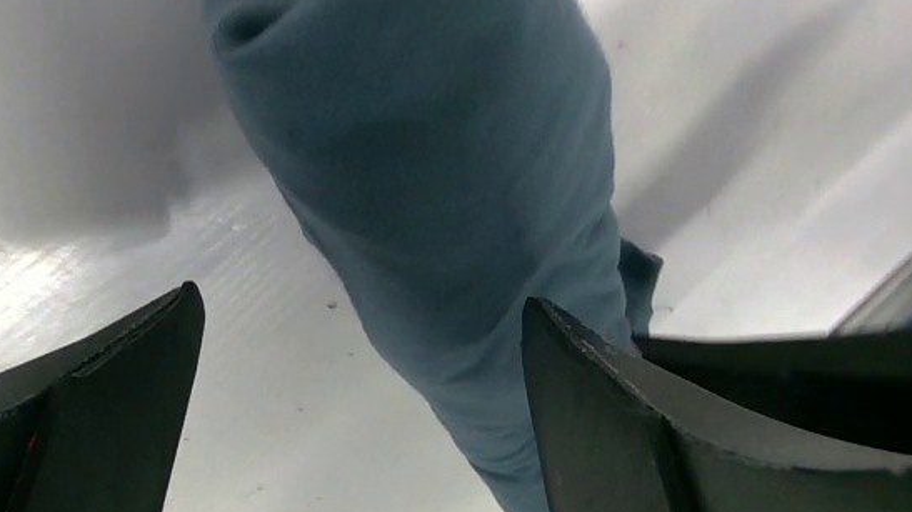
**Question:** How far must the arm move sideways so the gripper is aligned with the fabric at [414, 69], in millimetres? Leave out the unit. Count right as positive.
**Answer:** +11

**Question:** fingertips to the fabric at [414, 69], forward component along the gripper's axis only, in millimetres? Leave out the unit.
**Answer:** 17

